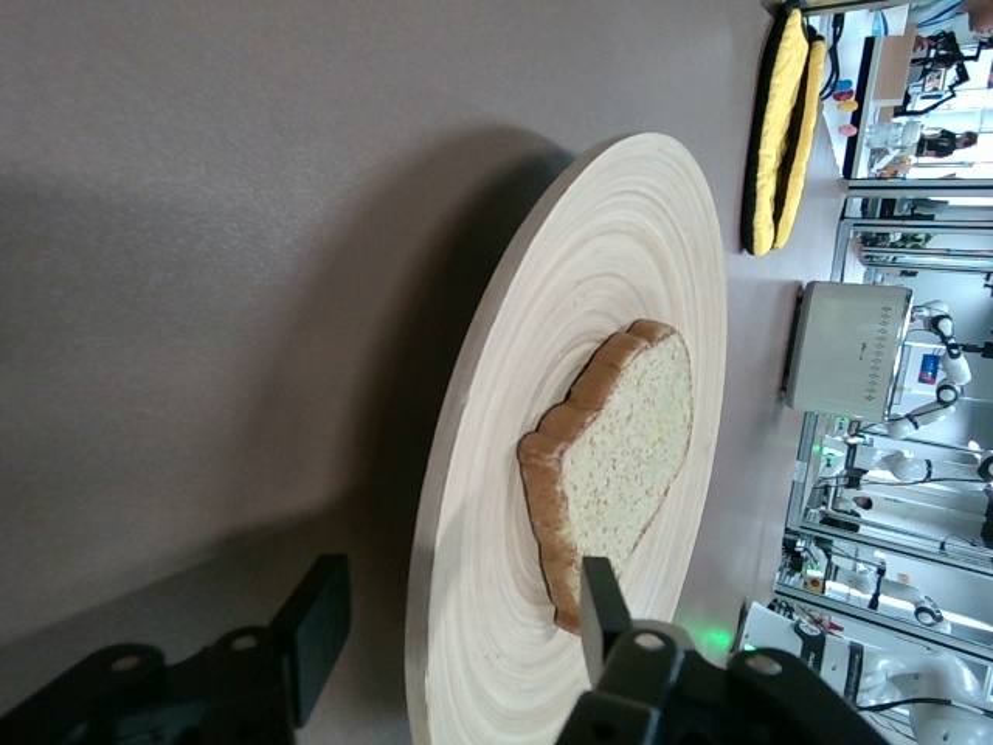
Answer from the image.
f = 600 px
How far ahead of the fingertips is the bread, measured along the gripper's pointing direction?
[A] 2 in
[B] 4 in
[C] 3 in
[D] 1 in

B

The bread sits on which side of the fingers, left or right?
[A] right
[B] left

A

